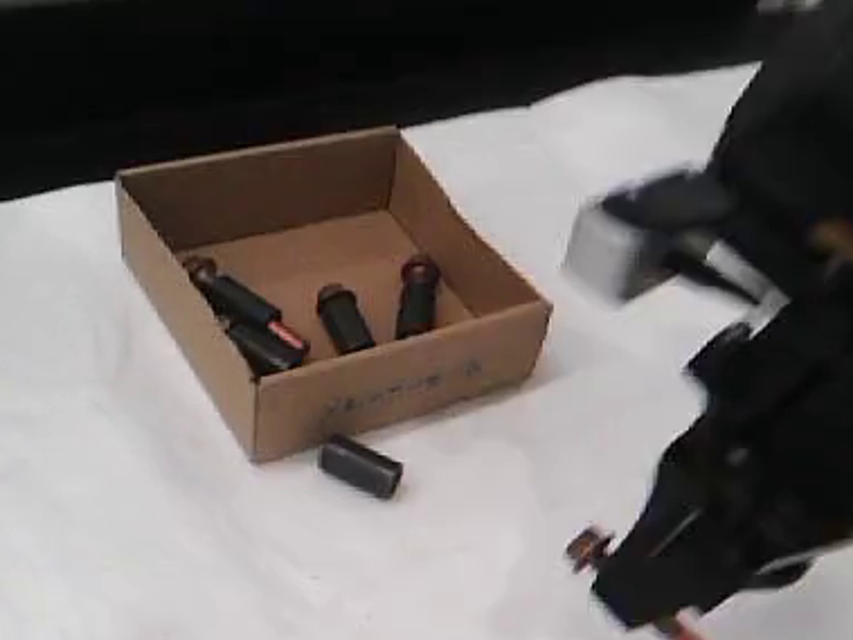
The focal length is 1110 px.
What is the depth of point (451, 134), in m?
0.67
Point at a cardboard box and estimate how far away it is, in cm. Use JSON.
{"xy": [419, 388], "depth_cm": 49.9}
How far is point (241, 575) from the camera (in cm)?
44.1
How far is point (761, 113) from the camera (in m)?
0.26
